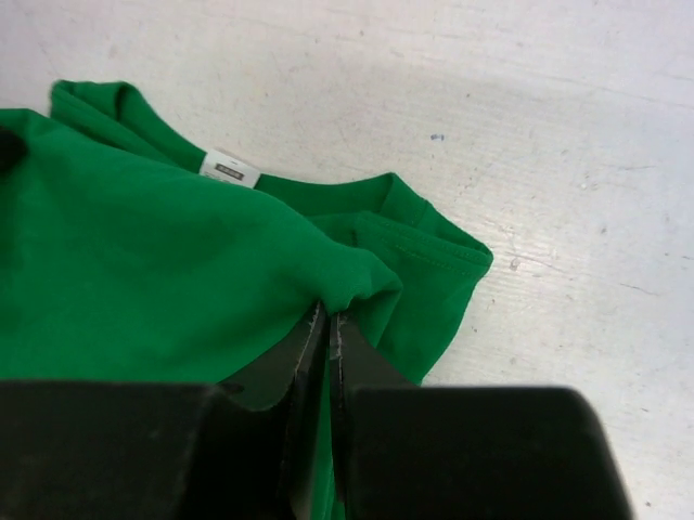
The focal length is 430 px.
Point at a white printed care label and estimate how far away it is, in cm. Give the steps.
Position in the image: (220, 167)
Edges: (202, 160), (257, 178)
Span in pixels = sqrt((257 - 202)^2 + (178 - 160)^2) = 58 px
Physical span: about 3.3 cm
Distance from the camera = focal length * physical span / span in pixels = 430 * 3.3 / 58 = 24.5 cm
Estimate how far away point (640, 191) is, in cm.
21.2
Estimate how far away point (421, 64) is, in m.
0.227
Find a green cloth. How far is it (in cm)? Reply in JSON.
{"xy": [148, 270], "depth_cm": 20.7}
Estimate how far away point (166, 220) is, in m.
0.194
